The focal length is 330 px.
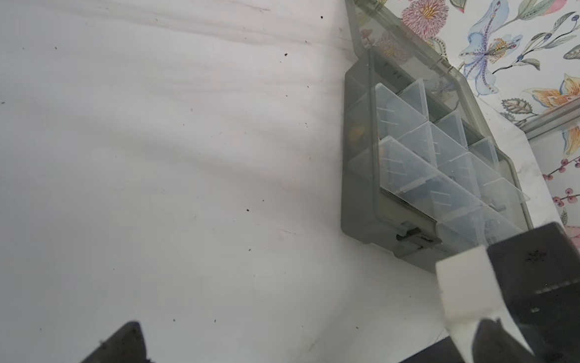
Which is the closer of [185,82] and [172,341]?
[172,341]

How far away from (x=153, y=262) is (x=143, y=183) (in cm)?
4.3

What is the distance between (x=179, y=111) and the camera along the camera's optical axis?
235 mm

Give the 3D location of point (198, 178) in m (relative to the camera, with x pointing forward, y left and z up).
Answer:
(0.226, 0.059, 0.003)

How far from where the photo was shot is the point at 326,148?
12.24 inches

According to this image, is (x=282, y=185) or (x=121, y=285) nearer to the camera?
(x=121, y=285)

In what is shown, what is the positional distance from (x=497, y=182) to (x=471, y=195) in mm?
106

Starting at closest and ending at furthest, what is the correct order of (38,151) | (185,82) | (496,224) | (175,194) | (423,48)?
(38,151)
(175,194)
(185,82)
(496,224)
(423,48)

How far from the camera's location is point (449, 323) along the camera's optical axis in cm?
14.5

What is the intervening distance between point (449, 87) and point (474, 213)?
0.952ft

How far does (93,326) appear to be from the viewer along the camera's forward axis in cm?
16.9

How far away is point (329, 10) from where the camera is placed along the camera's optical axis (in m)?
0.414

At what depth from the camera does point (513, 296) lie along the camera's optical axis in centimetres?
13.6

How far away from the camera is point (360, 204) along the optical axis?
0.871 feet

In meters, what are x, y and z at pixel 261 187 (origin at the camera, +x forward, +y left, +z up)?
(0.253, 0.020, -0.003)

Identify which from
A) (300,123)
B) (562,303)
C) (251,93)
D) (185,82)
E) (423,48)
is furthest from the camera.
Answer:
(423,48)

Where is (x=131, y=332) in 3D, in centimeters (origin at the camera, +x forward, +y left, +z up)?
(9.6, 4.2, -3.7)

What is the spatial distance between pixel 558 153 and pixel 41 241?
934 mm

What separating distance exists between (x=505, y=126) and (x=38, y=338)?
2.569 feet

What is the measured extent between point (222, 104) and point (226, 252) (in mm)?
106

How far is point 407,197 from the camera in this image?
33.4 cm

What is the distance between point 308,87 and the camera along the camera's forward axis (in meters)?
0.329
